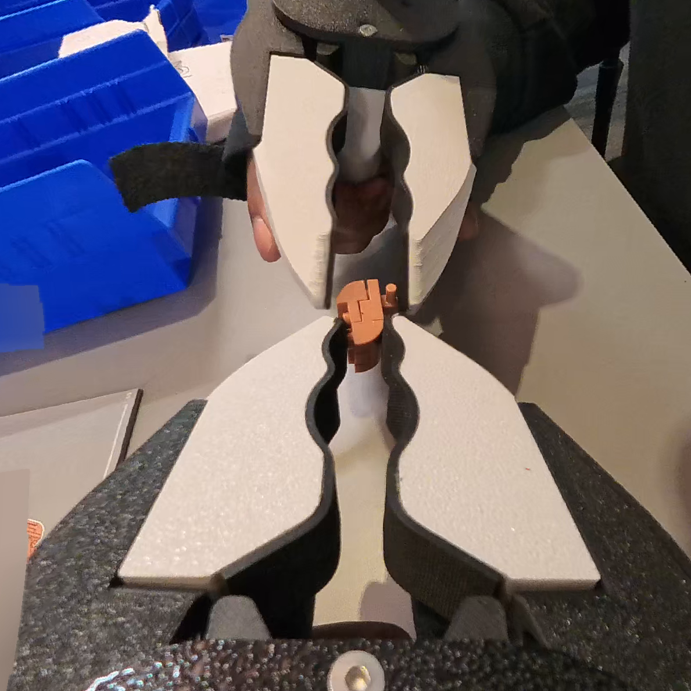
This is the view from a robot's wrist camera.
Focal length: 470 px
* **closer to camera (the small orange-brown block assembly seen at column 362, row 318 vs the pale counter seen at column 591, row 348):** the small orange-brown block assembly
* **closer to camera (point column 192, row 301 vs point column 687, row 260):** point column 687, row 260
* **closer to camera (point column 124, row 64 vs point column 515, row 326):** point column 515, row 326
